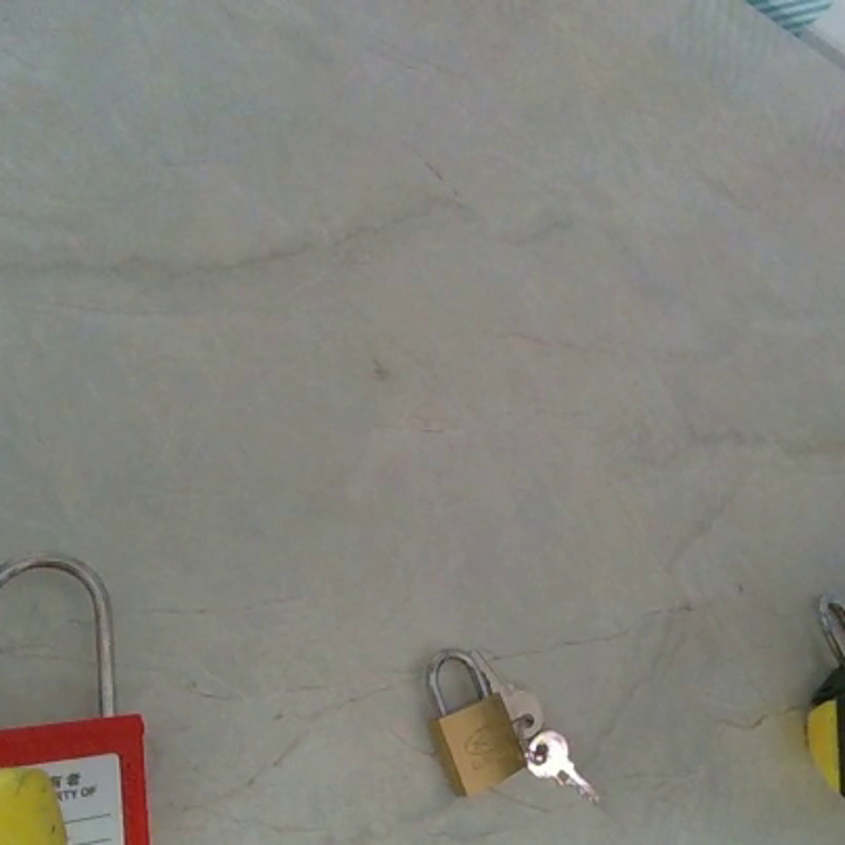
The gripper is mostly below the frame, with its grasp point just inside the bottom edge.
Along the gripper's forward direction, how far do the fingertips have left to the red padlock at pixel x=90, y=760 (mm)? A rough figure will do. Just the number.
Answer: 69
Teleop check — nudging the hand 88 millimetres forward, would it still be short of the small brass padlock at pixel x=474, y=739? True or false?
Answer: True.
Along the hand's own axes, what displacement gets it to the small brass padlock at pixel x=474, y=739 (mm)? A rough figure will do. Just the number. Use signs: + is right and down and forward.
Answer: +2, +99, +122
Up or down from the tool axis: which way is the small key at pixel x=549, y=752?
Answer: down
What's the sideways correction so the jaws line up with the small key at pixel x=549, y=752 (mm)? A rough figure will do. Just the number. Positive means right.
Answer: +27
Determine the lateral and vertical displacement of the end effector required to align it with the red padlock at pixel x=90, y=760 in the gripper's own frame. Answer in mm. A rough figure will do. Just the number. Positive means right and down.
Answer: -83, +57
